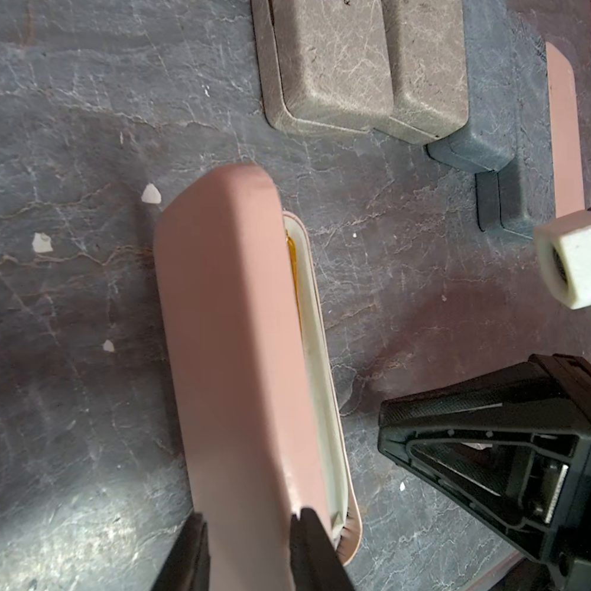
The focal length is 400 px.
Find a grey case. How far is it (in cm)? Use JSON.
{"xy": [317, 5], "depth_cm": 18.9}
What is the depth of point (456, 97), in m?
0.252
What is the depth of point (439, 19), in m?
0.248
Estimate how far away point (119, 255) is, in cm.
16.4
